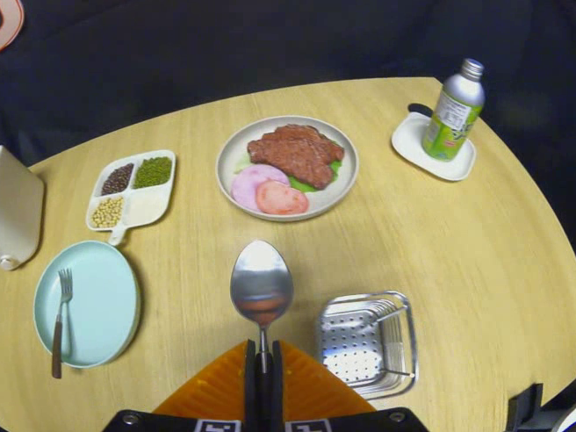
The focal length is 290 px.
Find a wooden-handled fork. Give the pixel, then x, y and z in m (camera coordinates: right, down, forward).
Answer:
(60,321), at (-0.311, 0.165, 0.278)

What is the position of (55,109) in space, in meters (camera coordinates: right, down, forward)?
(-0.562, -0.315, 0.489)

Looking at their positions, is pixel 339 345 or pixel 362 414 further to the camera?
pixel 339 345

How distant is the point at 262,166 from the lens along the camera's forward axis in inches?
15.78

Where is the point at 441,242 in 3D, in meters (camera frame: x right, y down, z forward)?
(0.198, 0.037, 0.333)

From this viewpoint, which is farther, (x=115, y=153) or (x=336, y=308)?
(x=115, y=153)

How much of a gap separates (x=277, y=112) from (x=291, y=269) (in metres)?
0.345

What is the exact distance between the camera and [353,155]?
397 mm

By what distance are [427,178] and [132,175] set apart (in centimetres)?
47.3

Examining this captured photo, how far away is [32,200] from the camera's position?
40.2 cm

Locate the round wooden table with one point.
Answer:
(468, 251)

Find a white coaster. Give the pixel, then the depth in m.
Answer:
(415,145), 0.432 m

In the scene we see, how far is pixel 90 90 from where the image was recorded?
1.556 ft

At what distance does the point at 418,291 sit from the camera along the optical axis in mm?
302

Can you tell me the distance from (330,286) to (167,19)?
1.892ft

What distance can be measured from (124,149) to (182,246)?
31.8cm

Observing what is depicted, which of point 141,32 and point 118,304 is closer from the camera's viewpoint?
point 118,304

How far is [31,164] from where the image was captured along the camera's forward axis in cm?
63.7

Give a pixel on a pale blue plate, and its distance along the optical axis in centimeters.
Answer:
(104,313), 30.8 centimeters

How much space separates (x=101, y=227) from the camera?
14.99 inches

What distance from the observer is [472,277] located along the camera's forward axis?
0.987ft

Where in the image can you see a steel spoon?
(262,286)

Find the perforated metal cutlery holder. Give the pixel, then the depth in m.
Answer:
(367, 339), 0.273 m
